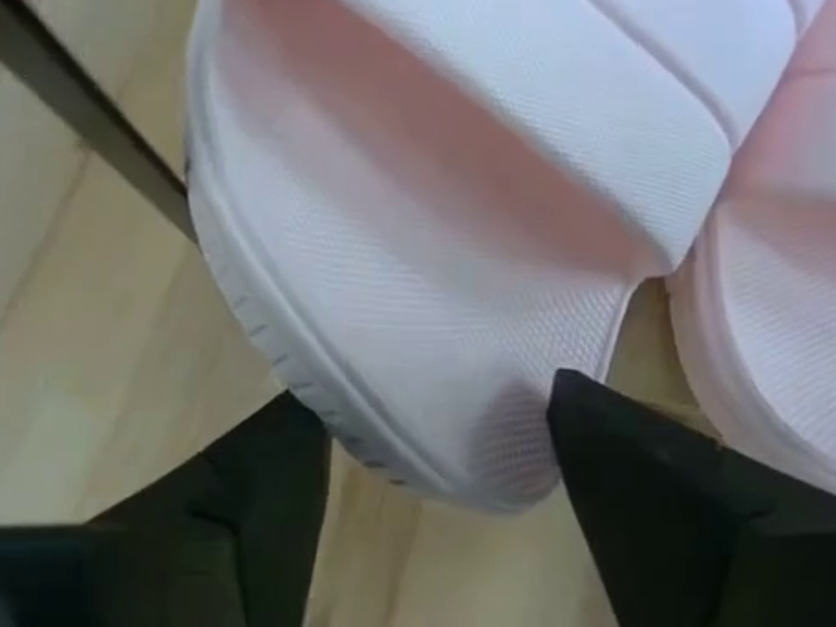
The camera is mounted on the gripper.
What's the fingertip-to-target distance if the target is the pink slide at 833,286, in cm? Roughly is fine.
about 9 cm
